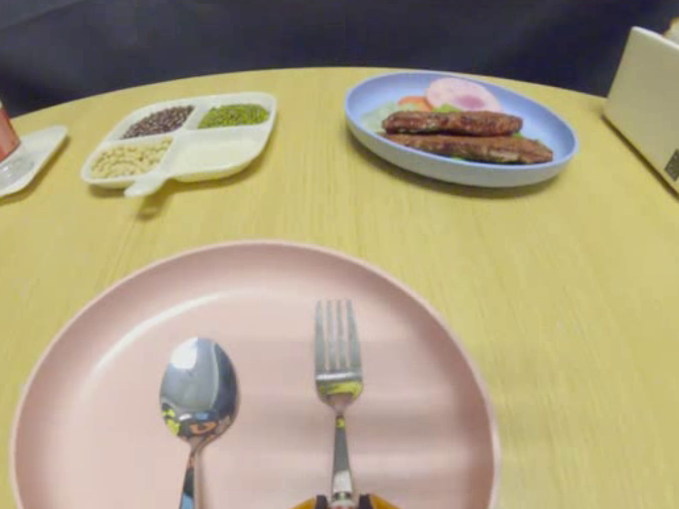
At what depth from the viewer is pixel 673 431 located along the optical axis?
149 millimetres

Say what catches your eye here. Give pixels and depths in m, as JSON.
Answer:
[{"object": "metal spoon", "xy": [197, 402], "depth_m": 0.158}, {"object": "metal fork", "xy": [338, 369], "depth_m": 0.175}, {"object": "pink plate", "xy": [95, 455], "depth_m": 0.142}, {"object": "table", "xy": [622, 363], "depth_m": 0.185}]

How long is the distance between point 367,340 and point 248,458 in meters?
0.08

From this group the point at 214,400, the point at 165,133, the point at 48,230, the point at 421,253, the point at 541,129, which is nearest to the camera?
the point at 214,400

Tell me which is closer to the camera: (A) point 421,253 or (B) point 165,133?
(A) point 421,253

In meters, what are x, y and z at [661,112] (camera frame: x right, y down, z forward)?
(0.327, -0.191, 0.324)

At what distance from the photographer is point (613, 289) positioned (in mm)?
228

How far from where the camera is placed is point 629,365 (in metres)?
0.18

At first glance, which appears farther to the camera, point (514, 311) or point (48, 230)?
point (48, 230)

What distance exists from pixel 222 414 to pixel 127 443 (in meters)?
0.05

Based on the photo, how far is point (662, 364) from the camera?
0.18 metres

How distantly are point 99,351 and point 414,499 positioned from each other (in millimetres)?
160

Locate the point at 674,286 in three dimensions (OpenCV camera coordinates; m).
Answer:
(0.234, 0.014, 0.230)

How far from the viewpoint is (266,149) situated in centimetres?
34.3

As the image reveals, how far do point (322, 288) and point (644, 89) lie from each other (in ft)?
1.46

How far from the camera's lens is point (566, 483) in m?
0.14

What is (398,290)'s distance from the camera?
185mm

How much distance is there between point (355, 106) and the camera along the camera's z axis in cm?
35.4
